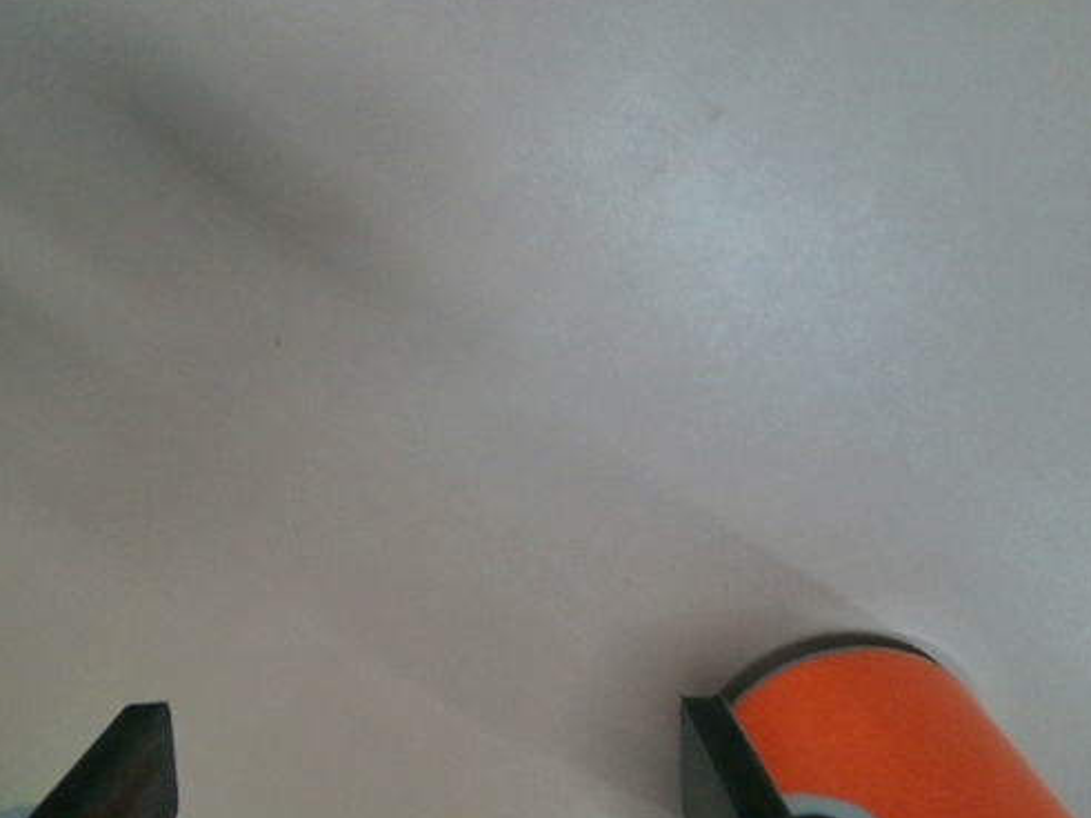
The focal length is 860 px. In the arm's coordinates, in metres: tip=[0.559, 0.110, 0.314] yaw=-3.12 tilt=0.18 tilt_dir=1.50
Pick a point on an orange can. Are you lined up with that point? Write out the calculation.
Orange can: pixel (867, 734)
Spot straight below the gripper: (469, 339)
Error right in the picture ~ 0.206 m
Error up in the picture ~ -0.191 m
Picture right, in the arm's axes = (cos(yaw), sin(yaw)) = (cos(-3.12), sin(-3.12)) = (-1.000, -0.022)
Picture up, in the arm's axes = (-sin(yaw), cos(yaw)) = (0.022, -1.000)
Move = error right * picture right + error up * picture up = 0.206 * (-1.000, -0.022) + (-0.191) * (0.022, -1.000) = (-0.210, 0.186) m
Goal = tip + move = (0.559, 0.110) + (-0.210, 0.186) = (0.349, 0.296) m
Length of the move = sqrt((-0.210)**2 + 0.186**2) = 0.281 m
Lined up (within 0.02 m)? 0.281 >= 0.02, so no
